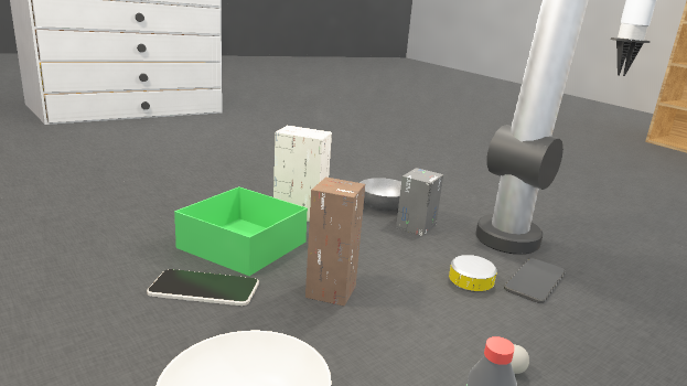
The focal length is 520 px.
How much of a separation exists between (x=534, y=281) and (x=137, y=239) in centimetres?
75.4

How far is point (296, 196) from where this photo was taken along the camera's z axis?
1.15m

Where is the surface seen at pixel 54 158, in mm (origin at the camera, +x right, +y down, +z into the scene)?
(-735, -88, 1422)

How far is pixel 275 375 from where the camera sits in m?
0.68

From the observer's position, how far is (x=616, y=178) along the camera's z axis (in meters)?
1.66

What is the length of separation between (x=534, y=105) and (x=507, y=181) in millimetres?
164

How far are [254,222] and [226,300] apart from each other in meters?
0.30

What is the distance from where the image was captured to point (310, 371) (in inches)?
26.16

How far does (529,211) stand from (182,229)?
2.271 ft

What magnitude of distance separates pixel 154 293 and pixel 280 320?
0.20m

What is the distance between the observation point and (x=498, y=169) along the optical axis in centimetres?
107.1

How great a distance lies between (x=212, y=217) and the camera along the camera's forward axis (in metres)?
1.07

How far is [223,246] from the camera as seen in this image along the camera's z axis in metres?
0.94

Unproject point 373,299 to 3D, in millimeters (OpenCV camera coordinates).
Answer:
(51, 180, 883)

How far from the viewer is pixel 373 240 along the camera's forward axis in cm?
109.3

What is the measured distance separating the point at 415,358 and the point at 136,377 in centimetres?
36.7

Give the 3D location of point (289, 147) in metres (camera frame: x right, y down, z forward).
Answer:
(-0.111, -0.095, 1.116)

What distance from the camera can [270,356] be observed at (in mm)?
695
